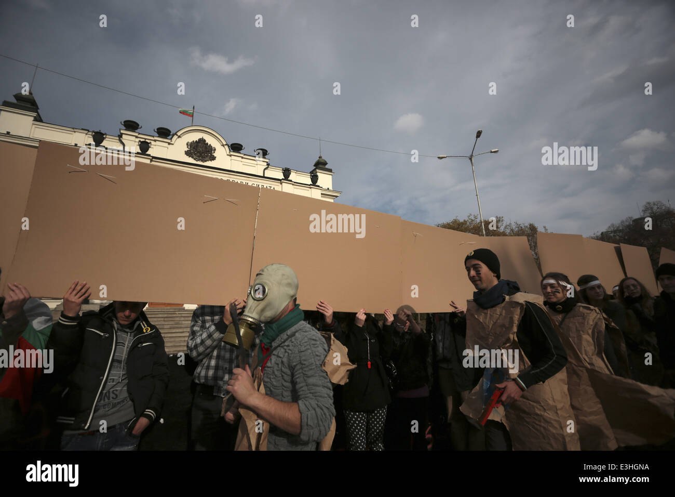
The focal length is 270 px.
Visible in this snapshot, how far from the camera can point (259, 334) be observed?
256cm

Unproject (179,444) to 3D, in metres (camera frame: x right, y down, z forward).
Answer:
(-2.40, 2.98, 4.04)

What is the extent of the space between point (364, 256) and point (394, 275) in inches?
19.0

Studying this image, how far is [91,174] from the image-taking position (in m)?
2.02

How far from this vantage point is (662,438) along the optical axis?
2172 mm

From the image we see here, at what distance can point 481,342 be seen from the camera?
2736 millimetres

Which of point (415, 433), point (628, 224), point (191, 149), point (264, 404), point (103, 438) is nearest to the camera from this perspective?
point (264, 404)

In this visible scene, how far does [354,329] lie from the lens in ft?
11.2

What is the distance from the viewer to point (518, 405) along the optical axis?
249 centimetres

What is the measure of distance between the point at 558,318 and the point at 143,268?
4476 millimetres

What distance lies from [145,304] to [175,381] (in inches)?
245

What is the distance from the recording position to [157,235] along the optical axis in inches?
85.4

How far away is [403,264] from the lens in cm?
332

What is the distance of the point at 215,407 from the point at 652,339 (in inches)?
254

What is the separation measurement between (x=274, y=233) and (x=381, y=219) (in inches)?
51.7

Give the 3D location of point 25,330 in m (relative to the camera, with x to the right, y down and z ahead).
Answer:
(-2.49, 0.66, 2.12)

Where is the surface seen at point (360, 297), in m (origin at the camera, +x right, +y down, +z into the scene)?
(0.26, 0.54, 2.94)

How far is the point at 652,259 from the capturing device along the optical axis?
14.4m

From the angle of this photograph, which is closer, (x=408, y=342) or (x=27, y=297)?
(x=27, y=297)

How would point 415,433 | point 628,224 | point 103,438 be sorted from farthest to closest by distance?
point 628,224 > point 415,433 > point 103,438

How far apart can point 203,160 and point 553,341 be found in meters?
28.0

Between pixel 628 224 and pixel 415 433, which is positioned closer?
pixel 415 433

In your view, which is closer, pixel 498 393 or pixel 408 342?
pixel 498 393
